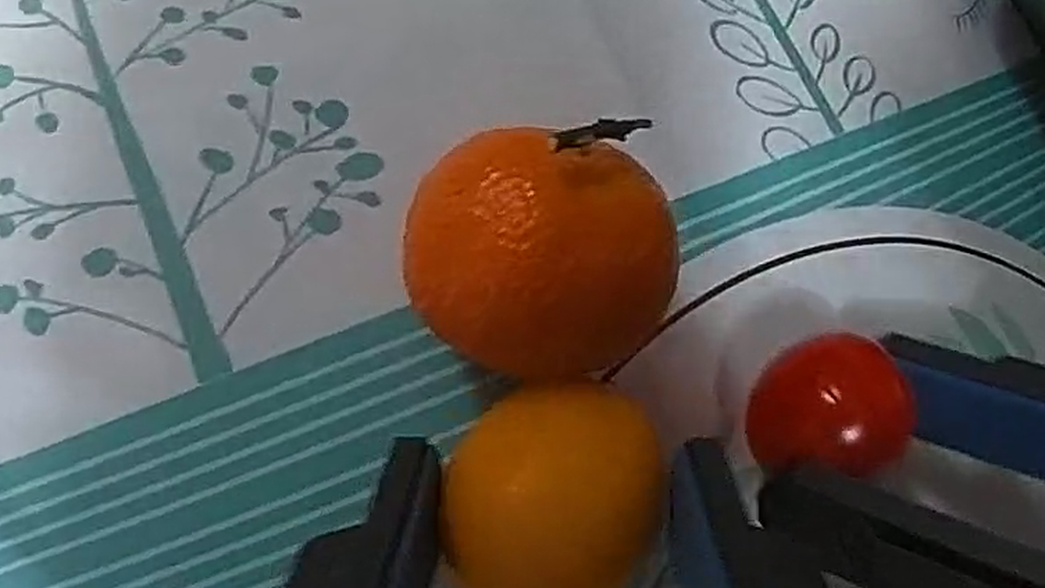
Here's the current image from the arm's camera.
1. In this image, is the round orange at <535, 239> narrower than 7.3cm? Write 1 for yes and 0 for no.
1
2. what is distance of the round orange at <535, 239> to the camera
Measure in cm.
10.8
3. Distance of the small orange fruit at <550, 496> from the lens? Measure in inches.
4.1
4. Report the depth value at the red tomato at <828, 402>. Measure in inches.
4.8
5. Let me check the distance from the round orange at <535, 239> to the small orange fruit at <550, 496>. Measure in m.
0.033
